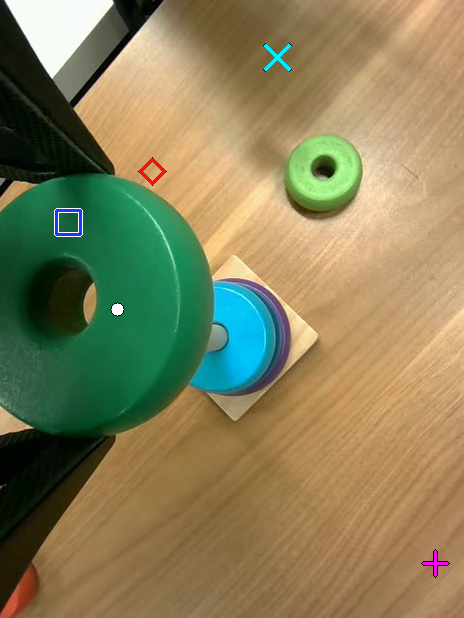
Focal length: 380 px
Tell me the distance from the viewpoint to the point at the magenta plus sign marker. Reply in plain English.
Estimated at 24.4 cm.

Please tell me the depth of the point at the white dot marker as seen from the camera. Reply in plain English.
About 8.2 cm.

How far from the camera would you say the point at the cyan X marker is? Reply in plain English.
I'd estimate 29.2 cm.

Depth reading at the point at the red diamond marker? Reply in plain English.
30.7 cm.

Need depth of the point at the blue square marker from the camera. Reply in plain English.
8.5 cm.

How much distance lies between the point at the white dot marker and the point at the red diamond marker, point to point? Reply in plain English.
I get 25.3 cm.

